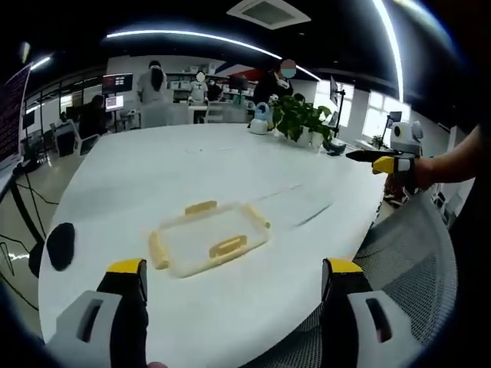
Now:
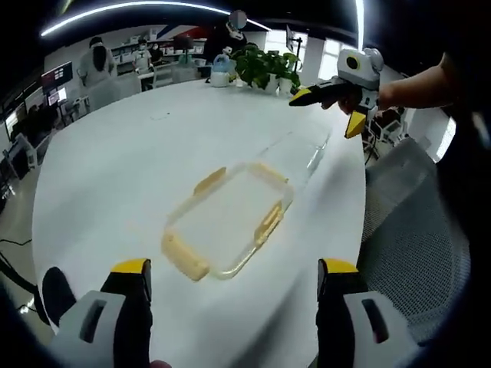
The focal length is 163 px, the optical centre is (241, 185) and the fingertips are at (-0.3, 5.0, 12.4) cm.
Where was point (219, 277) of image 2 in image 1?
[174, 273]
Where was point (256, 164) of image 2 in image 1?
[246, 206]
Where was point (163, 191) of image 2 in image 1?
[167, 206]
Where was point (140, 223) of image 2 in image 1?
[141, 221]
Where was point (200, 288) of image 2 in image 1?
[157, 274]
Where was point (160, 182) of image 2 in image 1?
[168, 200]
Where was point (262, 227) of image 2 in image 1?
[217, 249]
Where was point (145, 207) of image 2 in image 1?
[149, 213]
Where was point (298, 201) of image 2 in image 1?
[270, 244]
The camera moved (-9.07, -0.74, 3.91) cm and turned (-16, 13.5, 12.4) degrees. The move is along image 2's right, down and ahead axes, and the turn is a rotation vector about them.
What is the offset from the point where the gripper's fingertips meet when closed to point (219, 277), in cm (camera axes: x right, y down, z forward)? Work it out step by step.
In image 1: (174, 273)
Lens distortion: too large to triangulate
Estimated depth ≈ 14.9 cm
Right of the camera ≈ -2.3 cm
Down from the camera ≈ 9.6 cm
From the fingertips = (right, down, depth) − fingertips = (-2.3, 9.6, 14.9) − (-0.3, 5.0, 12.4) = (-2.0, 4.6, 2.5) cm
Between the fingers? no
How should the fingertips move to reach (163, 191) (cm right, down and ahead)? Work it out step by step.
In image 1: (167, 206)
Lens distortion: small
With the camera's turn undone = (167, 206) rotated by (16, -13.5, -12.4) degrees = (118, 182)
Parallax in x = 118 − 163 = -45 px
Pixels from centre = 118 − 241 = -123 px
Depth = (focal length × move right − pixels from centre × move ahead) ÷ parallax = (163 × (-9.07) − (-123) × 3.91) ÷ (-45) = (-1478.41 − (-480.93)) ÷ (-45) = -997.48 ÷ (-45) = 22.2 cm
Right of the camera ≈ -11.5 cm
Down from the camera ≈ 0.9 cm
From the fingertips = (right, down, depth) − fingertips = (-11.5, 0.9, 22.2) − (-0.3, 5.0, 12.4) = (-11.2, -4.1, 9.8) cm
Between the fingers? no
